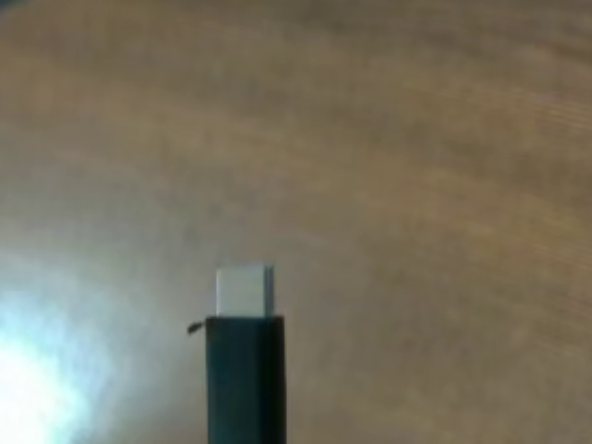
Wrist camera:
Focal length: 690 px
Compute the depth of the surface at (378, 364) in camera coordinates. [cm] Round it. 32 centimeters
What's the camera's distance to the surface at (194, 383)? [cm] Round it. 35 centimeters
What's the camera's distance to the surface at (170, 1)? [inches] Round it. 15 inches
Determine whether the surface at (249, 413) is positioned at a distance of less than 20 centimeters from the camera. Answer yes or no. Yes
